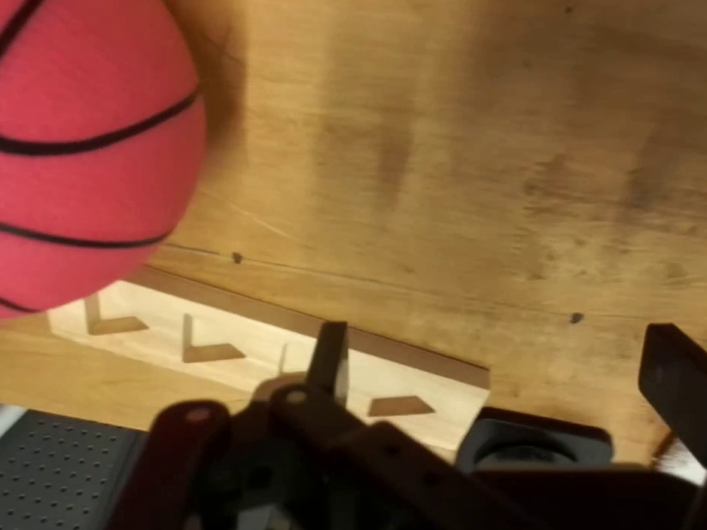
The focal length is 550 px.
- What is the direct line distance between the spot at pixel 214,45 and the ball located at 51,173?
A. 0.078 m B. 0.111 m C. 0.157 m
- A
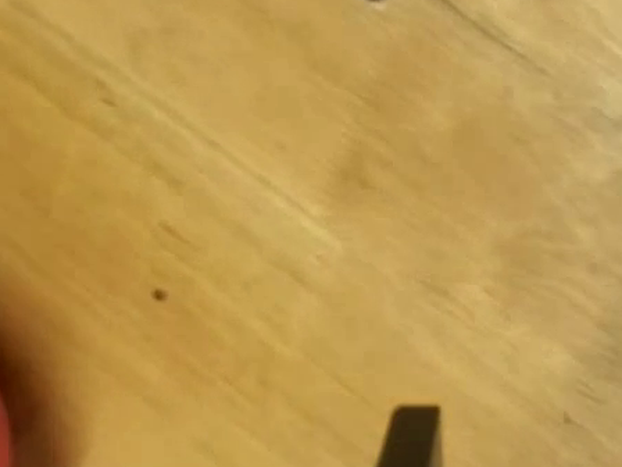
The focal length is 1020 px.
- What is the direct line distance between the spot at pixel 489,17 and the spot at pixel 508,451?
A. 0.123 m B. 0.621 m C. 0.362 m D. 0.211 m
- A
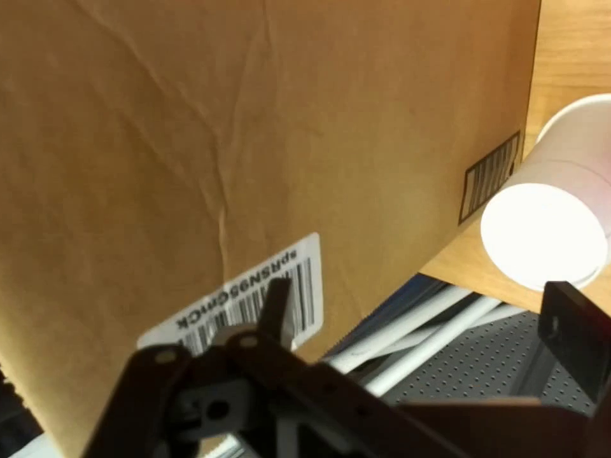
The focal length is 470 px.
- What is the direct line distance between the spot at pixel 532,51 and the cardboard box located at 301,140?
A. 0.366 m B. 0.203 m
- B
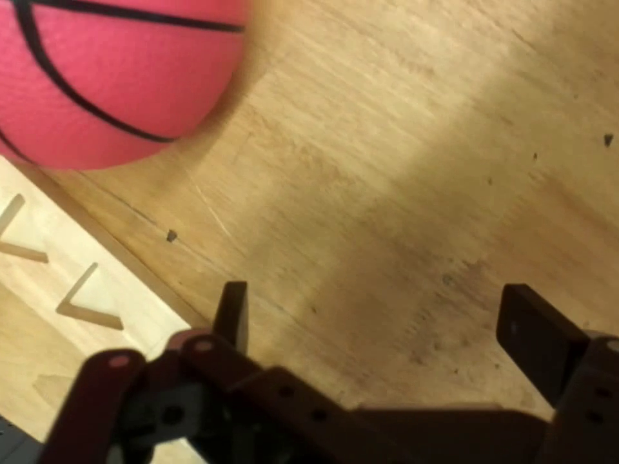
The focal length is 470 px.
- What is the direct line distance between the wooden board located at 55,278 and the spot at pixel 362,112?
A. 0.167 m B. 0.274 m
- A
